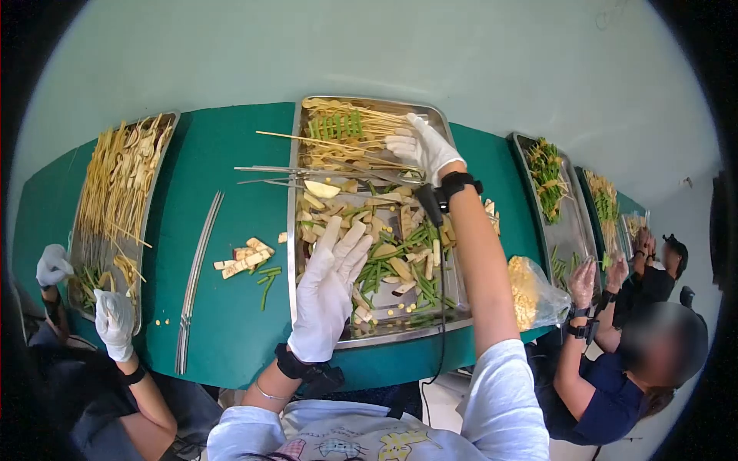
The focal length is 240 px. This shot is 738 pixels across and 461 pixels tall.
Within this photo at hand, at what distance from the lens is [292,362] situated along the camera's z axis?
0.27 meters

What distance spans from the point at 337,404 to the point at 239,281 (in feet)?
1.04

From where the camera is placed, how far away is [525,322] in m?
0.42

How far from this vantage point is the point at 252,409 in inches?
9.51

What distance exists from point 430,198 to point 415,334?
0.22 m

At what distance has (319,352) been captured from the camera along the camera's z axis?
26.5 centimetres

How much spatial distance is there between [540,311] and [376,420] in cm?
43.5

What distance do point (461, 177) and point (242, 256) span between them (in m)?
0.37

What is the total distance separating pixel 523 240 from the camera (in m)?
0.52

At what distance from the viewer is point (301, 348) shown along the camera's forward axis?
26.5 cm

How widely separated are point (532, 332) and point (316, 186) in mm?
598

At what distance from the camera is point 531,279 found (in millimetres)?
445

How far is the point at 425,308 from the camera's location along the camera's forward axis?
1.352ft

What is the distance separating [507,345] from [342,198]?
1.171 ft

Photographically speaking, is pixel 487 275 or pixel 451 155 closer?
pixel 487 275

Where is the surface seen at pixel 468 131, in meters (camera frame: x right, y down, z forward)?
(0.300, -0.298, 0.620)

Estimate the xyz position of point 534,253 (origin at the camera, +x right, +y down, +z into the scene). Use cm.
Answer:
(43.9, 6.2, 50.9)

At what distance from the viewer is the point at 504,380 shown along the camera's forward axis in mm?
180

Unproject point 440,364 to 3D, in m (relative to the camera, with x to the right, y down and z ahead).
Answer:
(0.128, 0.237, 0.358)
